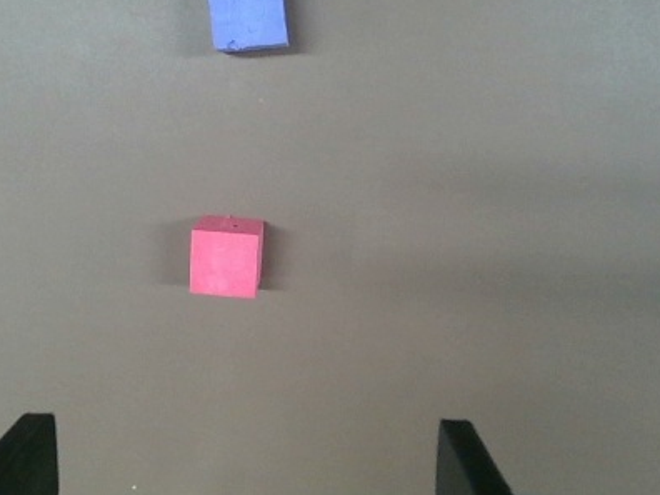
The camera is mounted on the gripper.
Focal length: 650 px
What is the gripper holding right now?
Nothing
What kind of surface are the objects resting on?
They are on a plain, flat grey-brown surface.
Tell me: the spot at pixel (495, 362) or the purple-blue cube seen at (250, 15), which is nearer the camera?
The purple-blue cube seen at (250, 15).
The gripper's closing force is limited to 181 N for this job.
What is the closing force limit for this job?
The closing force limit is 181 N.
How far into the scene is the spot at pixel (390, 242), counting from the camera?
63.3 centimeters.
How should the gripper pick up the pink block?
Centre the open fingers over it, line them up with two opposite sides, and close gently.
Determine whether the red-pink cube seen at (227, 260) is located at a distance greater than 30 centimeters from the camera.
Yes.
